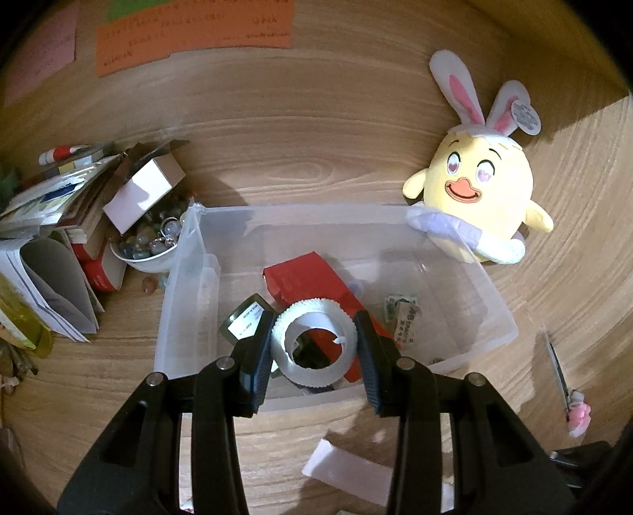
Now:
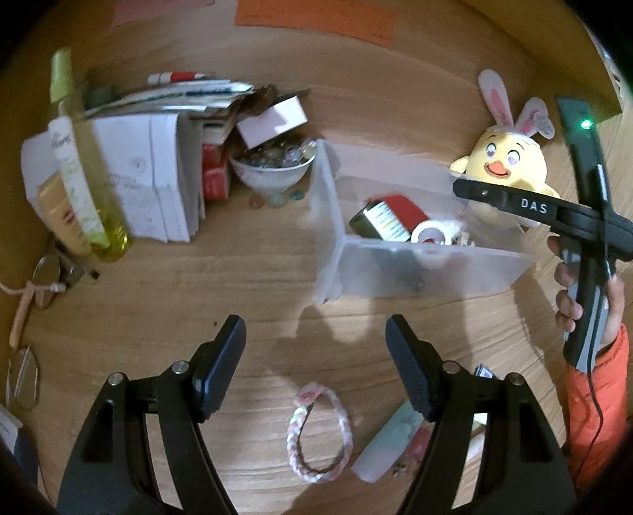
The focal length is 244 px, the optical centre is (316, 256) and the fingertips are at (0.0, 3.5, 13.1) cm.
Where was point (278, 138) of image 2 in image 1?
[153, 210]
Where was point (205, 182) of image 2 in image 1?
[91, 278]
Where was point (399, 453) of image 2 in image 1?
out of view
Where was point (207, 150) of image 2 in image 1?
[78, 249]
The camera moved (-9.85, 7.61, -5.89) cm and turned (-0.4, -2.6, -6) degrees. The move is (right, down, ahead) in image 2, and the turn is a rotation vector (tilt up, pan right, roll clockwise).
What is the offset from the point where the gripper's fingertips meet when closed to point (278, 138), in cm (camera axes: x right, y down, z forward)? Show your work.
Match in image 1: (153, 210)
Lens distortion: too large to triangulate
Estimated depth ≈ 27.0 cm
Right of the camera ≈ -4.6 cm
Down from the camera ≈ -14.3 cm
Offset = (right, down, depth) - fingertips = (-4.6, -14.3, 27.0) - (0.0, 3.5, 13.1) = (-4.6, -17.8, 13.9) cm
Between the fingers? no
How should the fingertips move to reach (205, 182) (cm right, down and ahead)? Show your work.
Match in image 1: (91, 278)
Lens distortion: too large to triangulate
Estimated depth ≈ 23.4 cm
Right of the camera ≈ -11.9 cm
Down from the camera ≈ -7.9 cm
Offset = (right, down, depth) - fingertips = (-11.9, -7.9, 23.4) - (0.0, 3.5, 13.1) = (-11.9, -11.4, 10.3) cm
Between the fingers? no
